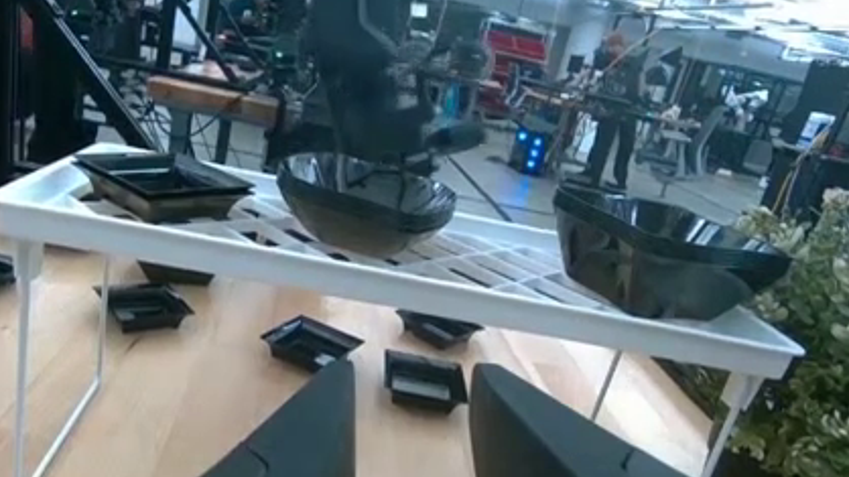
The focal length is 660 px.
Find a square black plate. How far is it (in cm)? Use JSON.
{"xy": [305, 342], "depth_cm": 51.6}
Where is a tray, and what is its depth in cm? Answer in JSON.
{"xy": [423, 380], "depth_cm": 49.7}
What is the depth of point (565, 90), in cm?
403.7
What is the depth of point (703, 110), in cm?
402.7
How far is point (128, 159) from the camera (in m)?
0.31
